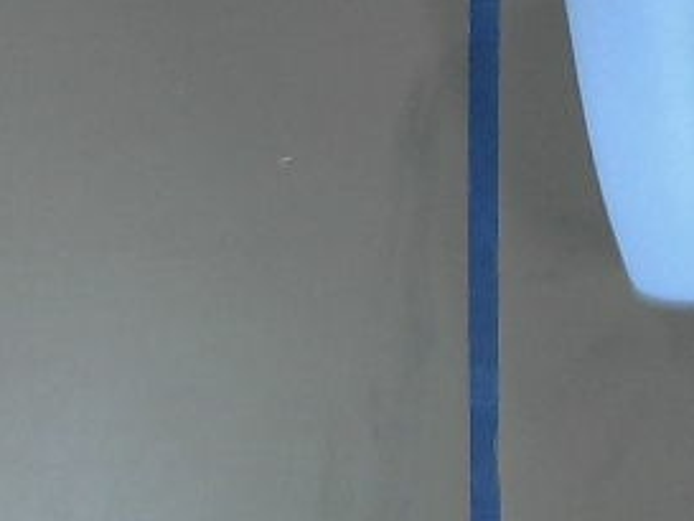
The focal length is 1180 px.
the spot at (x=568, y=245) camera range ... 384 mm
the spot at (x=161, y=232) depth from viewpoint ... 404 mm
range to the spot at (x=509, y=204) ... 386 mm
measured depth of the spot at (x=219, y=85) ... 398 mm
the spot at (x=662, y=440) observed depth ... 382 mm
Distance (the spot at (x=568, y=245), the spot at (x=629, y=499)) ... 87 mm
the spot at (x=629, y=499) distance from lens ... 385 mm
